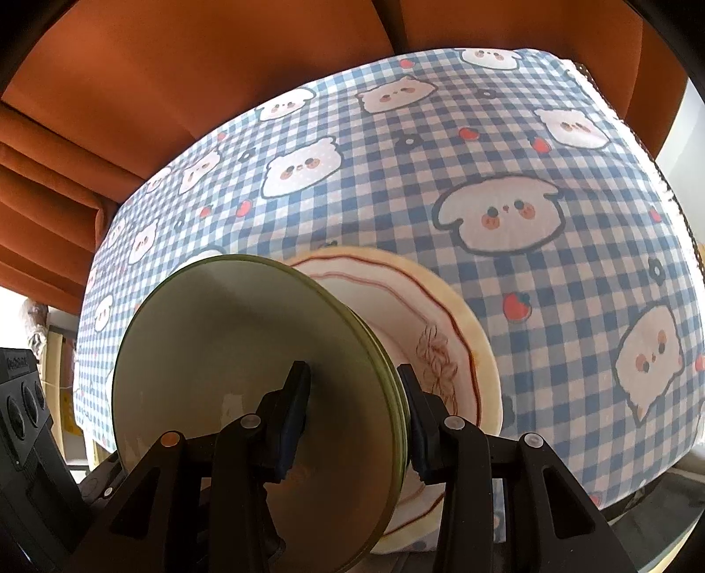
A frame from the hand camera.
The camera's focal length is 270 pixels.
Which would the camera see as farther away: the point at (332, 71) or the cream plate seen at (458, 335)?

the point at (332, 71)

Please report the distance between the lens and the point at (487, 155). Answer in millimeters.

approximately 211 mm

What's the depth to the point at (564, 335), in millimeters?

approximately 152 mm

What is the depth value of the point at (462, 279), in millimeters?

approximately 190 mm

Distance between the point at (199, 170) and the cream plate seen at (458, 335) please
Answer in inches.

approximately 18.2 in

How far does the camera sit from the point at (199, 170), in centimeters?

approximately 37.2 cm

